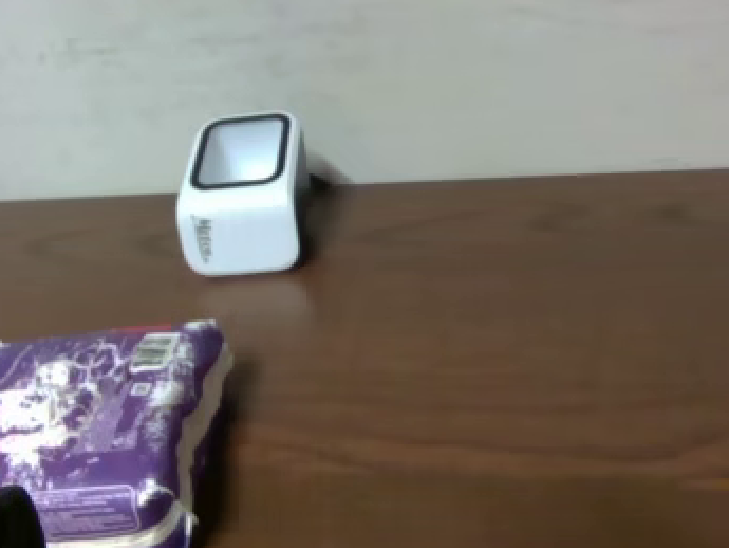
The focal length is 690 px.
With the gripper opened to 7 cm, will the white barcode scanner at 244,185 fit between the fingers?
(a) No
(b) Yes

(a) No

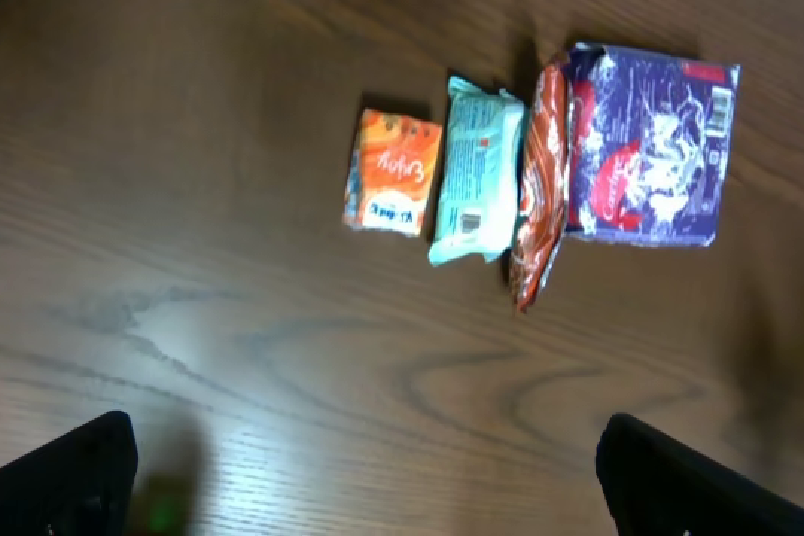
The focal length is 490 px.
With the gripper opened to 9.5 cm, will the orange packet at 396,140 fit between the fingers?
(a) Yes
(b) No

(a) Yes

